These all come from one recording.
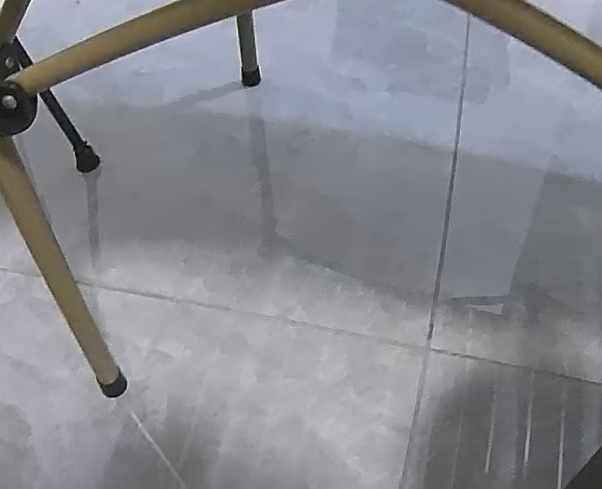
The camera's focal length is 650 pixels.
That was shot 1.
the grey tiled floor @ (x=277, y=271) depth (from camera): 606 mm
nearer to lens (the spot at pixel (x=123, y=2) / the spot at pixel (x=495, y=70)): the spot at pixel (x=495, y=70)
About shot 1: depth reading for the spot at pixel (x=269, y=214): 653 mm
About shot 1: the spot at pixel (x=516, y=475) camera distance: 473 mm
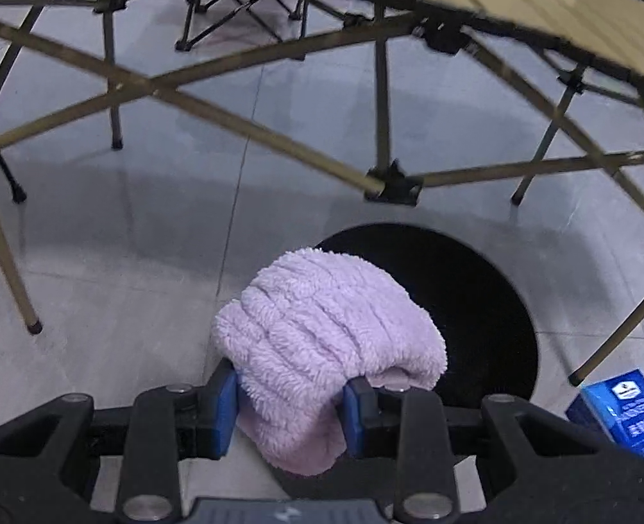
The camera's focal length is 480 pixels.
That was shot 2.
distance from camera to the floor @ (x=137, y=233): 734 mm
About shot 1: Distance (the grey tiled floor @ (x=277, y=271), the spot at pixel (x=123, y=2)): 605 mm
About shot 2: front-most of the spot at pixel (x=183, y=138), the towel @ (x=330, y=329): the towel @ (x=330, y=329)
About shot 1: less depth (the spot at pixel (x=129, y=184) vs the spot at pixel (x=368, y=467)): the spot at pixel (x=368, y=467)
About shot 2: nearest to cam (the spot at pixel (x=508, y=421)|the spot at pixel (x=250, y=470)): the spot at pixel (x=508, y=421)
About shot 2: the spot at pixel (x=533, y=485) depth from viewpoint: 63 mm
